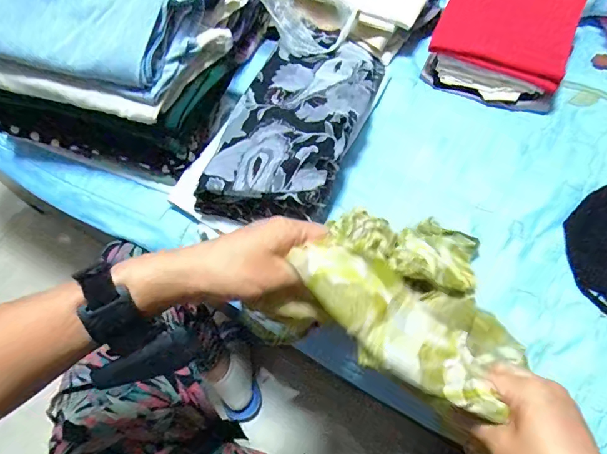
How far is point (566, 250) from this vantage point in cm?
55.5

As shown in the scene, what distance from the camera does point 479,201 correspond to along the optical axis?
0.589m

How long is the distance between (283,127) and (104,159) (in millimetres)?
272

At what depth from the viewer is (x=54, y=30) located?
0.505 metres

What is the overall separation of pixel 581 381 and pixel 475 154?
1.044ft

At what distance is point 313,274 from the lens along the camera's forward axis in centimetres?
32.7

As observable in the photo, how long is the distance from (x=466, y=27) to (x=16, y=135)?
68.0 centimetres

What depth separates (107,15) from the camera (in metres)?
0.494

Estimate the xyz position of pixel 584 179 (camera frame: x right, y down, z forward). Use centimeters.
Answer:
(39.0, -6.5, 59.5)

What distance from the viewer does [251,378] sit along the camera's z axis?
0.932 metres

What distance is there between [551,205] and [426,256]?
25.2cm

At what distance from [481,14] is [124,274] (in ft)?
2.109

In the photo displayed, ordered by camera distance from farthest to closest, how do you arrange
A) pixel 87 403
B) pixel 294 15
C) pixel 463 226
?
pixel 294 15 > pixel 463 226 > pixel 87 403

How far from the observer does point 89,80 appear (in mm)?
490

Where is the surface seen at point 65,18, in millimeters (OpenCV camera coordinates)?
(-280, -246, 505)

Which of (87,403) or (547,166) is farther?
(547,166)

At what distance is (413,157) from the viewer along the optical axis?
0.620 meters

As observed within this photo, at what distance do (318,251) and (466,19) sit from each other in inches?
20.56

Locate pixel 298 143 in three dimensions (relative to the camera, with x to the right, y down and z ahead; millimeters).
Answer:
(-6, -100, 517)

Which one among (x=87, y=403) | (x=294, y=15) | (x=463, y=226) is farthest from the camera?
(x=294, y=15)

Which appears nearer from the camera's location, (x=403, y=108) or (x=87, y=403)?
(x=87, y=403)

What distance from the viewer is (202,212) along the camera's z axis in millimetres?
576
